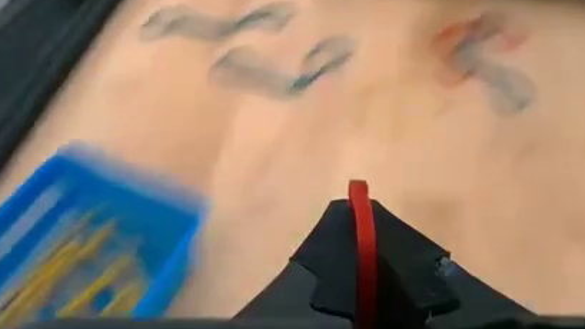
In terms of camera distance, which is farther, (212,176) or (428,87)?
(428,87)

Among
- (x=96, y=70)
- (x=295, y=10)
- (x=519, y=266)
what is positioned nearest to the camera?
(x=519, y=266)

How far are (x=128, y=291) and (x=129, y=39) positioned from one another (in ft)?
0.86

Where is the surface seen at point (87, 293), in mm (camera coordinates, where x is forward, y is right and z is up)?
(296, -127, -80)

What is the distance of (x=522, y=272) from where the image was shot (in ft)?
1.01

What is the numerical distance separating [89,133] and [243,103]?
0.13 meters

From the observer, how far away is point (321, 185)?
0.35m

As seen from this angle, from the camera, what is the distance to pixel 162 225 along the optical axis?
29.7cm

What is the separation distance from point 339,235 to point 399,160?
0.29 meters

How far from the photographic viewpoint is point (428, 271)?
0.230 feet

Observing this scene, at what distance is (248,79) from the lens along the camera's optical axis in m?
0.42

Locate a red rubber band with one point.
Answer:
[359,222]

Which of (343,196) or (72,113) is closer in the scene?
(343,196)

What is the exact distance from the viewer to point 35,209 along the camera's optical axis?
0.30m

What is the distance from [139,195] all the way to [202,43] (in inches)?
8.28

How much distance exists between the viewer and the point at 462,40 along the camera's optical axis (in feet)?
1.46

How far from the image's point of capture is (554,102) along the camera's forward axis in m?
0.40

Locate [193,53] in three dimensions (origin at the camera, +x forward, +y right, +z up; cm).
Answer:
(44.1, -9.3, 10.6)
